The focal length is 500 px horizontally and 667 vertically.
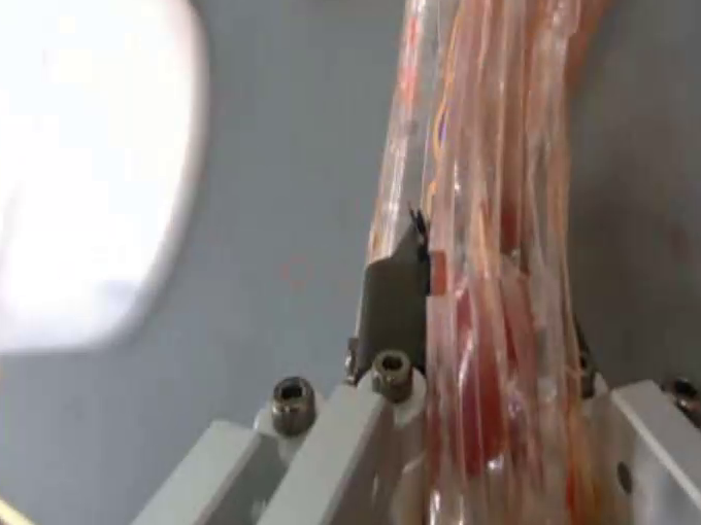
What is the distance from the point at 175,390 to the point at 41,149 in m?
0.097

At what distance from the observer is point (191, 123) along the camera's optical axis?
271 mm

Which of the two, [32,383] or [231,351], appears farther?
[32,383]

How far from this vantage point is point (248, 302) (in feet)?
0.715

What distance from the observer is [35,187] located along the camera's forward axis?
230mm

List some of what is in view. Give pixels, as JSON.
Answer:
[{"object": "tray", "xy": [488, 141]}]

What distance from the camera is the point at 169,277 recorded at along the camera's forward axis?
0.263 meters

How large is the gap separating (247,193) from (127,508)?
136 mm

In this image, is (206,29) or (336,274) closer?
(336,274)

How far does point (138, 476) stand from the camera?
0.849 ft

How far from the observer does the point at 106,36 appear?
0.254m

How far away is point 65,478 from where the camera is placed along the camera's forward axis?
1.024 ft

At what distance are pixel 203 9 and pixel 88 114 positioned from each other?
0.074m

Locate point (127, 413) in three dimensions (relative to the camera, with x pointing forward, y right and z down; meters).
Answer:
(0.274, -0.114, 0.059)

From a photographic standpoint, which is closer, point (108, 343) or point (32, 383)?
point (108, 343)

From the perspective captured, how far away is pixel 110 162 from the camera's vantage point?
0.832ft

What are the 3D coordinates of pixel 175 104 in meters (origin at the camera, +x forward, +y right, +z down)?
(0.279, -0.093, -0.064)

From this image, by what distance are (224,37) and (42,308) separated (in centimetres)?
13.0
